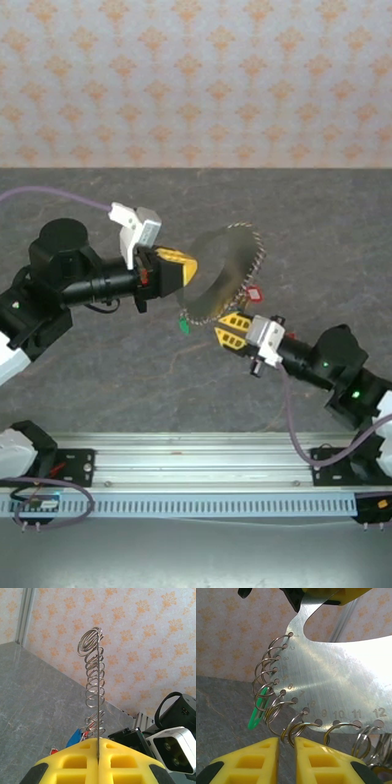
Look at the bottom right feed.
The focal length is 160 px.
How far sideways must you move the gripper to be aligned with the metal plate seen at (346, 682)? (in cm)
right by 3.2
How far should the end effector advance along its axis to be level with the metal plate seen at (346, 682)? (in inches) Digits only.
0.4
